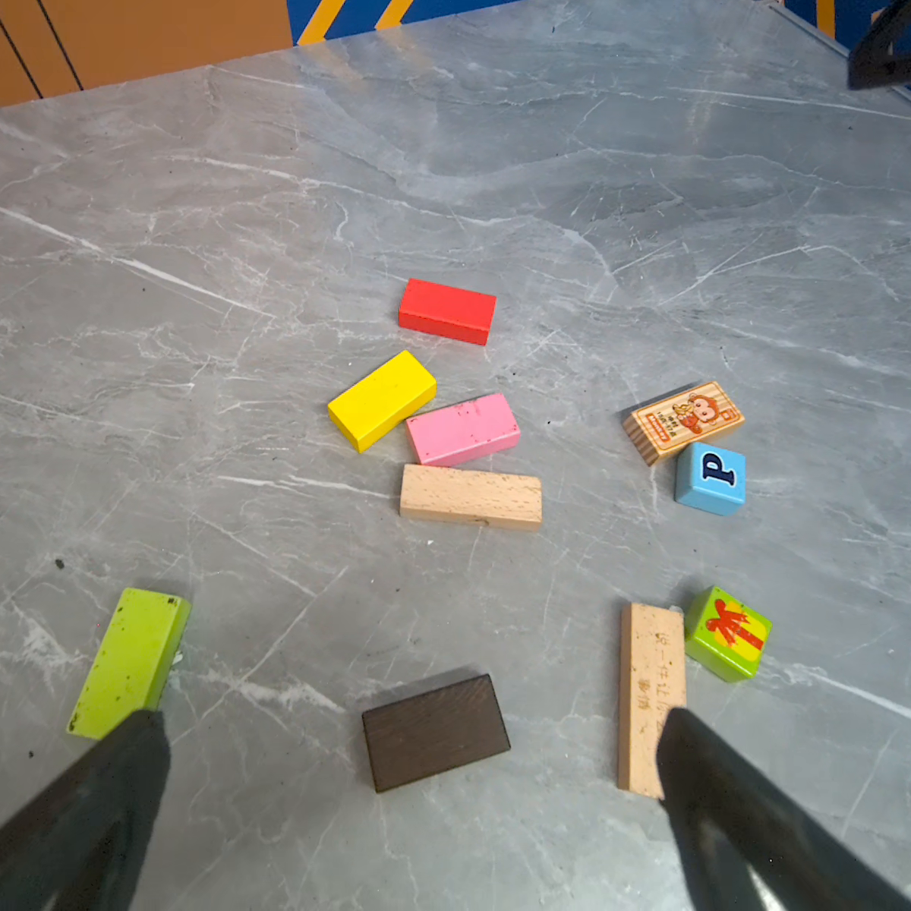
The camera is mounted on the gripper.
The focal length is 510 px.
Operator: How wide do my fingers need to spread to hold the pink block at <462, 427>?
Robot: Approx. 1.3 inches.
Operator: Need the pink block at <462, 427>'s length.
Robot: Approx. 2.4 inches.
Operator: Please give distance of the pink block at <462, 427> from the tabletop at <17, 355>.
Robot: Approx. 11.5 inches.
